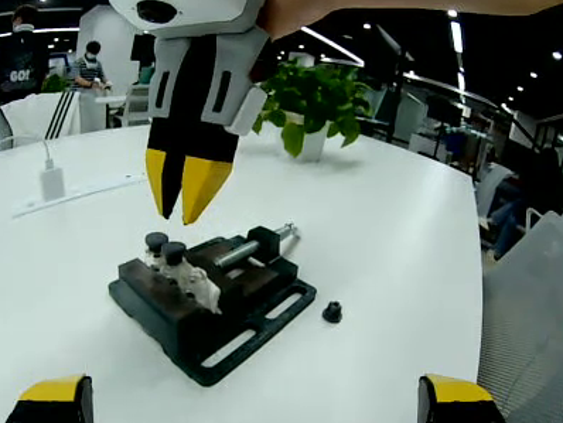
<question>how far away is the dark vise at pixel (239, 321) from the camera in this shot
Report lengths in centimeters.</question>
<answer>22.2 cm</answer>
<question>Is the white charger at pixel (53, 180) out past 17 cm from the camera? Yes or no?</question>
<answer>yes</answer>
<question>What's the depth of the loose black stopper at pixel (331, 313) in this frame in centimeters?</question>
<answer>25.0 cm</answer>
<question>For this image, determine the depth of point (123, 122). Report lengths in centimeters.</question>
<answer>290.3 cm</answer>
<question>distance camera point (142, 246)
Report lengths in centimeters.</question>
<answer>30.6 cm</answer>
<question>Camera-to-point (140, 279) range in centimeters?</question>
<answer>19.4 cm</answer>
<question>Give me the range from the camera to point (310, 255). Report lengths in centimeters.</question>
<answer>35.5 cm</answer>
